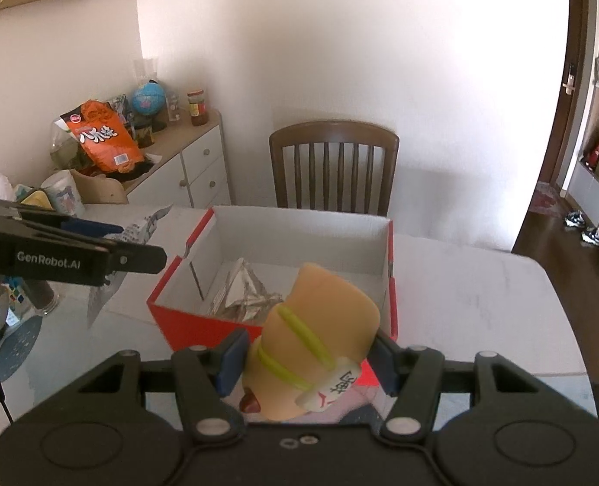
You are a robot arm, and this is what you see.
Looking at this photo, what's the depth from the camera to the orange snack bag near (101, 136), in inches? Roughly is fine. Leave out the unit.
26

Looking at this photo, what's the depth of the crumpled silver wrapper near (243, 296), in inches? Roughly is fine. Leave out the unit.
17

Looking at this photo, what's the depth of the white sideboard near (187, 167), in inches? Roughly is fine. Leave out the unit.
40

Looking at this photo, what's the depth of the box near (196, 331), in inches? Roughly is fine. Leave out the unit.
13

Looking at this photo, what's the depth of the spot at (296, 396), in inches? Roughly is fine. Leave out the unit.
4

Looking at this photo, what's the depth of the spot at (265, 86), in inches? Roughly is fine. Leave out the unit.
43

